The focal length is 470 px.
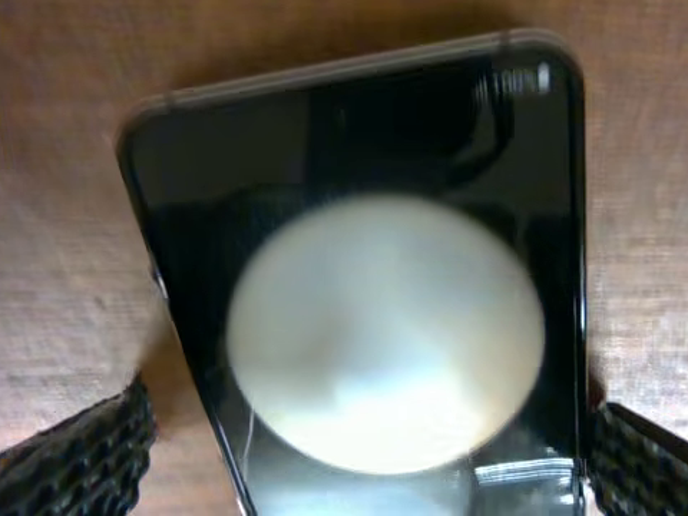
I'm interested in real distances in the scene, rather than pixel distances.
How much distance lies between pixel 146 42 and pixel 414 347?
0.067m

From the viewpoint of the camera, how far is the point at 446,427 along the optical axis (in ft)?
0.282

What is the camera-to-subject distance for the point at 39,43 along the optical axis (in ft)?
0.258

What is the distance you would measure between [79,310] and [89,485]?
0.033 metres

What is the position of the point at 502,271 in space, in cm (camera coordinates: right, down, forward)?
(2.7, 0.2, 7.8)

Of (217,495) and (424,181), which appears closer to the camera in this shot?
(424,181)

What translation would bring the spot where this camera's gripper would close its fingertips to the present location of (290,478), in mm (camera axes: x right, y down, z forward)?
(-17, 11, 0)

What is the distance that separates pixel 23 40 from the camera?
7.9 centimetres

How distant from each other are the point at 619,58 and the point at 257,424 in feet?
0.300

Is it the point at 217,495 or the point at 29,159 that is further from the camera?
the point at 217,495

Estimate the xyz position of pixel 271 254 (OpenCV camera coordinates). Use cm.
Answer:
(-1.2, -0.1, 8.0)

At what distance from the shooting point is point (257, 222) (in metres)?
0.078

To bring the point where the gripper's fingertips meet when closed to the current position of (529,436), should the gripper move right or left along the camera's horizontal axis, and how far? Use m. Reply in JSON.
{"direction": "right", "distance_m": 0.030}

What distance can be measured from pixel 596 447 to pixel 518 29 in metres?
0.081

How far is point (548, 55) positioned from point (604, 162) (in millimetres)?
23

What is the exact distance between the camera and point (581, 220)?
0.076 meters

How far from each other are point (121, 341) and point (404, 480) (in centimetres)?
6.3

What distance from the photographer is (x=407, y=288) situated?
78mm

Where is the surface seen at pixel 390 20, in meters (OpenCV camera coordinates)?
(0.007, -0.037, 0.073)

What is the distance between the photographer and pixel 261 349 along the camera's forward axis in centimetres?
8.4

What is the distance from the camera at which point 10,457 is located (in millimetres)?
70

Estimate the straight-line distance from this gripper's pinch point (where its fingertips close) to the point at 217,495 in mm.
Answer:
42

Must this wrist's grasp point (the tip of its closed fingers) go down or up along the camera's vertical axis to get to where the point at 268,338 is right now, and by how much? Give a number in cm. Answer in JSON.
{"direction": "up", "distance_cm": 2.0}

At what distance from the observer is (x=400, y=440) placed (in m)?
0.087

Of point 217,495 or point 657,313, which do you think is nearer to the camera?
point 657,313
